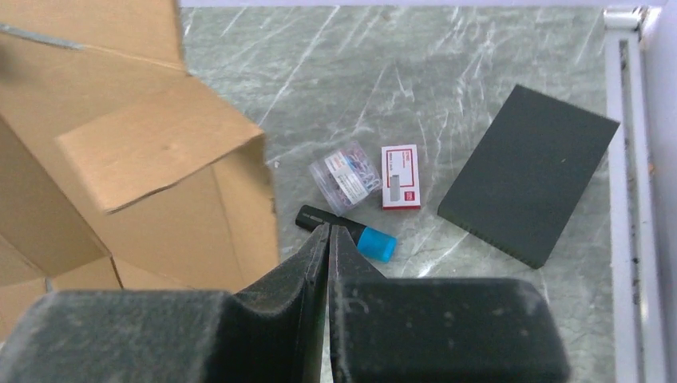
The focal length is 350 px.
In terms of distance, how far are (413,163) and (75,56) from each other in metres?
0.280

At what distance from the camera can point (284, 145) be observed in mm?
415

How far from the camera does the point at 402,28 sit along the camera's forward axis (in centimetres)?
44.9

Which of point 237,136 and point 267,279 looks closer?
point 267,279

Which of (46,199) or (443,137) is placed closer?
(46,199)

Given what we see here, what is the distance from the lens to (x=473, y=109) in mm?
384

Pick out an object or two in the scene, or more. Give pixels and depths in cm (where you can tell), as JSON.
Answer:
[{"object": "blue-capped marker", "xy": [351, 230]}, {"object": "clip box", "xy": [346, 178], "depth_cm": 32.2}, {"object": "staple box", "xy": [401, 178], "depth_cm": 35.3}]

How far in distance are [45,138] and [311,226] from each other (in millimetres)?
223

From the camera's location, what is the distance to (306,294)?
77mm

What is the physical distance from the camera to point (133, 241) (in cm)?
33.1

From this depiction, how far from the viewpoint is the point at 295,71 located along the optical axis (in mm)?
457

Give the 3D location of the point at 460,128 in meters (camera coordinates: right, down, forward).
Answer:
(0.126, -0.068, 0.378)

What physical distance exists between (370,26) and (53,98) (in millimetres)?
367

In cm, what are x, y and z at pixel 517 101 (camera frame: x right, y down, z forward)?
(17.5, -8.9, 34.9)

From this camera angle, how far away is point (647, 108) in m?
0.366

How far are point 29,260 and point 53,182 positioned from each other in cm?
9.4

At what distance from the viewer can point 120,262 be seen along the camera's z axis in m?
0.375

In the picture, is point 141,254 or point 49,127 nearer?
point 49,127
